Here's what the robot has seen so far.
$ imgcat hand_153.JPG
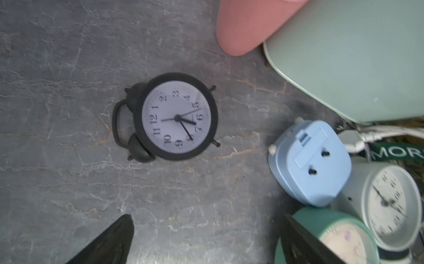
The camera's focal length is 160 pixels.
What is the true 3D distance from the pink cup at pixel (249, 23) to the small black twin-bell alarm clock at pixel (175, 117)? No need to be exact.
It comes to 12 cm.
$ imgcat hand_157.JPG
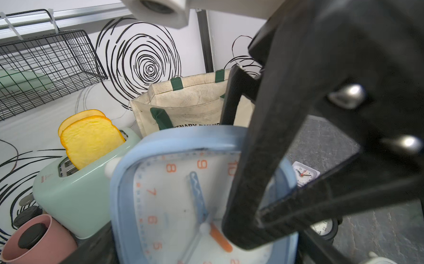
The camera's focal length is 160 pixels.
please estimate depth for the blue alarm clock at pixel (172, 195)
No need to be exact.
The blue alarm clock at pixel (172, 195) sits about 8 cm away.
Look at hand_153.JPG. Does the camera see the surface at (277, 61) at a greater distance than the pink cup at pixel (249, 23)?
yes
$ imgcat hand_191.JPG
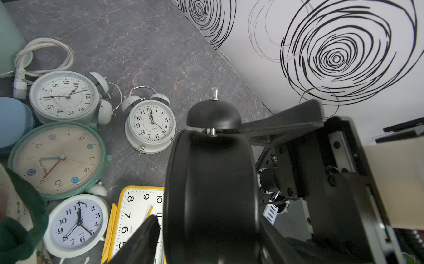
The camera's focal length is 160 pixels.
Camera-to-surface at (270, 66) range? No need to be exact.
I'd estimate 60 cm.
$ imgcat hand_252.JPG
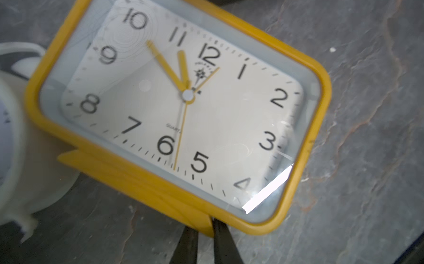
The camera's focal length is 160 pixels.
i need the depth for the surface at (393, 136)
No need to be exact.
I'd estimate 14 cm.
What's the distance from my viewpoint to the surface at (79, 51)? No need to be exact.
About 9 cm from the camera.
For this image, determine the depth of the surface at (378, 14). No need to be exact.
15 cm.
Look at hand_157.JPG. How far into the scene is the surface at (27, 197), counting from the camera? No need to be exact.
Its depth is about 41 cm.
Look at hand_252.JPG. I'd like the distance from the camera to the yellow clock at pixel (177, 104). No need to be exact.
Its depth is about 9 cm.
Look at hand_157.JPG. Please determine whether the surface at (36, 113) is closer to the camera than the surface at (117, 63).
yes
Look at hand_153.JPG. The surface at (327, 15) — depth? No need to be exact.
That's 14 cm.
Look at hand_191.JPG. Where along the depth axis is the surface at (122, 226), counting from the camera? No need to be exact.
About 29 cm from the camera.
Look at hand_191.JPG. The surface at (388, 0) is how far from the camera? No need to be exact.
The surface at (388, 0) sits about 37 cm away.
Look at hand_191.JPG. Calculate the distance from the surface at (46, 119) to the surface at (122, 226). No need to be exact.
Roughly 22 cm in a straight line.
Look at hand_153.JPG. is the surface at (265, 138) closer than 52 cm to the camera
yes
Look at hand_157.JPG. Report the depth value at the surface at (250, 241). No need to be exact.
The surface at (250, 241) sits about 7 cm away.
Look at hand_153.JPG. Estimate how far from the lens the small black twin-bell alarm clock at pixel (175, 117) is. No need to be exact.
The depth is 17 cm.
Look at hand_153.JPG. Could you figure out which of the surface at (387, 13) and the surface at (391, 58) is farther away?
I think the surface at (391, 58).
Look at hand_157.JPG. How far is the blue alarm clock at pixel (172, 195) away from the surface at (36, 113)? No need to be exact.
Approximately 53 cm.
